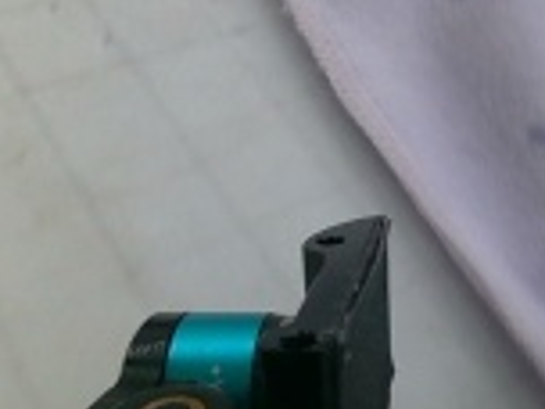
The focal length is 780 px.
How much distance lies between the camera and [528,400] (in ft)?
0.368

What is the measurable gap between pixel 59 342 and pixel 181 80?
6.0 centimetres

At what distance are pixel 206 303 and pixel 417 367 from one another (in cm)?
3.6

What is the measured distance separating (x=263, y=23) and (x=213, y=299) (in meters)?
0.071

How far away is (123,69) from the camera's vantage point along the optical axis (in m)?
0.166

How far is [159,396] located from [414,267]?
2.51 inches

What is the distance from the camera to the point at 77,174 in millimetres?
149

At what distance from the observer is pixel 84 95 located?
16.2 centimetres

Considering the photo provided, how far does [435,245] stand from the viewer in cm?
12.9

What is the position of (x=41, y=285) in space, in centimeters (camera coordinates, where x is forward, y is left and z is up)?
(13.5, 3.5, -1.3)

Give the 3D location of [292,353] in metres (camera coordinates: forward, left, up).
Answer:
(0.070, -0.002, -0.013)

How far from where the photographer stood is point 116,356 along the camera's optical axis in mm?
126

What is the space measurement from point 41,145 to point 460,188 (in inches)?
2.98

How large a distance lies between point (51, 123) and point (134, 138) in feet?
0.049

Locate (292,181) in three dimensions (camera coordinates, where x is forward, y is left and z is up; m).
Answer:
(0.149, -0.004, 0.004)

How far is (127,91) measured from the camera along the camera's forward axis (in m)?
0.163

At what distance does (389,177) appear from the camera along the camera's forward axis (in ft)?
0.475

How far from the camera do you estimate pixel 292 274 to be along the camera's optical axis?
13.5 cm
